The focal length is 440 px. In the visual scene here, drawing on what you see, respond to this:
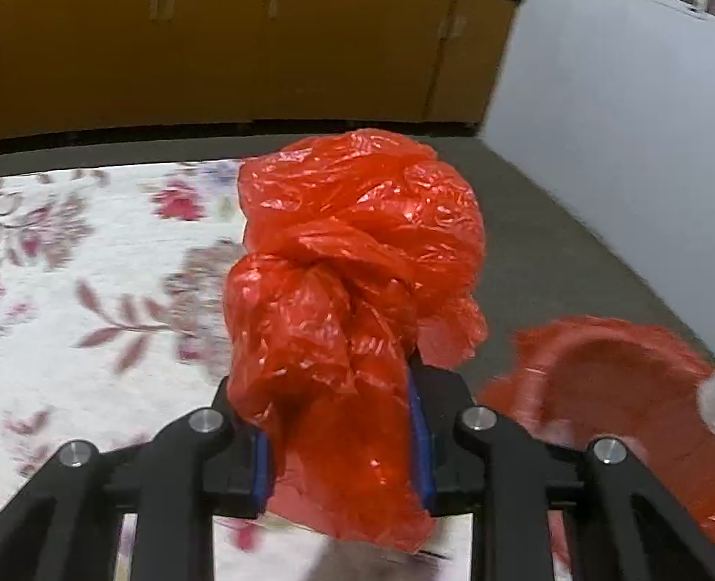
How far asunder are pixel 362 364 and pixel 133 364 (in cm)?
23.5

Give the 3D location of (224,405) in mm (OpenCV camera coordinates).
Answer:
(-28, 25, 88)

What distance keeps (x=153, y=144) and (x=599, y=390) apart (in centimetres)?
164.5

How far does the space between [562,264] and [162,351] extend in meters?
1.411

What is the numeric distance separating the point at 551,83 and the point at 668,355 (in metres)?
1.676

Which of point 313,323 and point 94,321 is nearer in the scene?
point 313,323

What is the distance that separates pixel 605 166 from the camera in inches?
58.69

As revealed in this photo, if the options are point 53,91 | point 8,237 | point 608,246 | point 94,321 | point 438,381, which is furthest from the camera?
point 608,246

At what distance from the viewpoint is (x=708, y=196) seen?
110.9cm

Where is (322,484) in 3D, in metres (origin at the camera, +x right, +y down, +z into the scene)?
(-0.008, 0.045, 0.094)

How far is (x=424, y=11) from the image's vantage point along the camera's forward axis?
5.062 ft

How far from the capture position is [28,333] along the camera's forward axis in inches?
10.09

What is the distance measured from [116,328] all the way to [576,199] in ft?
5.924

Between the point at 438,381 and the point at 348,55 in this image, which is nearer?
the point at 438,381

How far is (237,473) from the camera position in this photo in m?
0.072

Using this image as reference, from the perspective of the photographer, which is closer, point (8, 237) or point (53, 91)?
point (8, 237)

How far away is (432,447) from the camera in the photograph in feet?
0.252

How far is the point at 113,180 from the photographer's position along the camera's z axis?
0.404m

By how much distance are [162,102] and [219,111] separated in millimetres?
231

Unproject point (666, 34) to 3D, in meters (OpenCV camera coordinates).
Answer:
(1.127, -0.857, 1.077)

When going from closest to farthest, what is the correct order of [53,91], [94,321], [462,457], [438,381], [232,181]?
[462,457]
[438,381]
[94,321]
[232,181]
[53,91]

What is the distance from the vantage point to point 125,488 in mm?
65

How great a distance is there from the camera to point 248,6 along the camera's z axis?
4.251 ft
